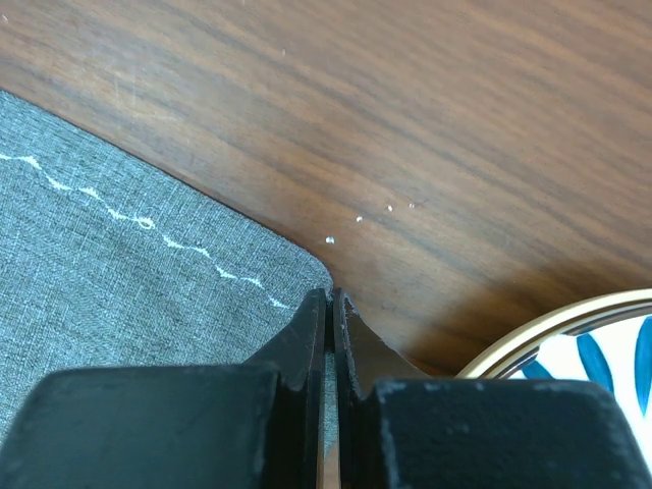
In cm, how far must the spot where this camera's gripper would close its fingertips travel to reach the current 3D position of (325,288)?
1.1

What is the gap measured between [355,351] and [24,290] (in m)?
0.144

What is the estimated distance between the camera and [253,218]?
157 millimetres

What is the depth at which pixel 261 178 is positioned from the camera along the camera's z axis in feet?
0.508

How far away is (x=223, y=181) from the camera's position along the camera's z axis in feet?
0.506

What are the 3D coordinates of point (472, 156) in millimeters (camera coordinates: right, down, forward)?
(54, -37, 157)

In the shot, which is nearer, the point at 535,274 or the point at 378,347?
the point at 378,347

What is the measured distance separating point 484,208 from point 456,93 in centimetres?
4.6

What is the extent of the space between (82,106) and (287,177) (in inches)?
3.15

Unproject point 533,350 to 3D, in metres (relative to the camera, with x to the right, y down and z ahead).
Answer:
(0.071, 0.036, 0.142)

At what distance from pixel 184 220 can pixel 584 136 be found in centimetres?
16.2

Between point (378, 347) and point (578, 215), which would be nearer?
point (378, 347)

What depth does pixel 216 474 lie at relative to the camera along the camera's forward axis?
1.14 inches

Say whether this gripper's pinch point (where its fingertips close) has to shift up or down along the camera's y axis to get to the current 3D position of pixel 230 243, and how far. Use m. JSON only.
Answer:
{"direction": "up", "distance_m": 0.021}

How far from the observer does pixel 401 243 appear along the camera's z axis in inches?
6.38

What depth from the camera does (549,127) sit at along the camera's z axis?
15.7cm

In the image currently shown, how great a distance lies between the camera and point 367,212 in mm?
159

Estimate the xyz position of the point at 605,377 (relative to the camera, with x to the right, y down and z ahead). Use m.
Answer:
(0.102, 0.047, 0.148)

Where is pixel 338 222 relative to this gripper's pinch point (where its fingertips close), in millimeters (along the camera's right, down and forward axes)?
(3, -29, 10)

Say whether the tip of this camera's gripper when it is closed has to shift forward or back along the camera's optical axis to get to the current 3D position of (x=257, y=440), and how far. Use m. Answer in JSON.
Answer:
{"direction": "back", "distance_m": 0.116}

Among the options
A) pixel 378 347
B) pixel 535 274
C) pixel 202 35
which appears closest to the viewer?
pixel 378 347

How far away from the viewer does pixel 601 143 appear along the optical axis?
0.159 meters

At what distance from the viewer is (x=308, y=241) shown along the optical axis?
16.0cm

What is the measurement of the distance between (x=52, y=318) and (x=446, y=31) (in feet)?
0.623

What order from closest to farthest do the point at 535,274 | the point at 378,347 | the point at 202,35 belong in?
the point at 378,347
the point at 202,35
the point at 535,274

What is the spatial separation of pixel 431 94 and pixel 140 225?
0.404 feet
